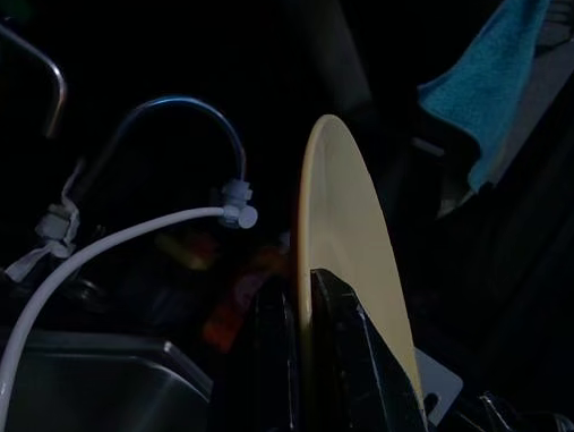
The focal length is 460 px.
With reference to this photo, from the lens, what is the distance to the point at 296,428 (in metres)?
0.065

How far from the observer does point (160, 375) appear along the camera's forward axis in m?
0.634

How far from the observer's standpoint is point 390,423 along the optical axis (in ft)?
0.210

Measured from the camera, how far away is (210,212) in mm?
513

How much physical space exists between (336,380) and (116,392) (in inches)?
24.04

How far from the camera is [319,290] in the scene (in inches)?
3.55

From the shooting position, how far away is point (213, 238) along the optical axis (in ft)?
2.332

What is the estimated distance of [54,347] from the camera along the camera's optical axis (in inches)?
19.69

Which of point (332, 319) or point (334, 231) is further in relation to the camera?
point (334, 231)

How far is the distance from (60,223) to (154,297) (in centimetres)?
23.7

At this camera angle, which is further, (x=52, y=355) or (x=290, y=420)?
(x=52, y=355)

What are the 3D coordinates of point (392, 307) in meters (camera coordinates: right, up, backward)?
(0.052, -0.046, -0.231)

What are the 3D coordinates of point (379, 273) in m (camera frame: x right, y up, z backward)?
(0.046, -0.028, -0.230)

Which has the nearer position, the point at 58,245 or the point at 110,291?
the point at 58,245

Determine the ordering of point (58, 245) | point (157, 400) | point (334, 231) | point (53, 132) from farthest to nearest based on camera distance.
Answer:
point (157, 400) > point (58, 245) > point (53, 132) > point (334, 231)

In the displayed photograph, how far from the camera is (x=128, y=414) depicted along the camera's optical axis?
61.0 cm

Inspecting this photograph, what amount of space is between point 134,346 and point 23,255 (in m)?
0.230

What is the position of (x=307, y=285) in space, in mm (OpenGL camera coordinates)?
(4, -14, -91)

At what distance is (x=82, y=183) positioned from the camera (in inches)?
19.10

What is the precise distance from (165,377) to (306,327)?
61.4cm

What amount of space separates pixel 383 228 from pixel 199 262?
50.4 cm

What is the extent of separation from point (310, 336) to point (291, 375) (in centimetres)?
1.2

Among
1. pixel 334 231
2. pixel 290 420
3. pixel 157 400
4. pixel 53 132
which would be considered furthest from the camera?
pixel 157 400
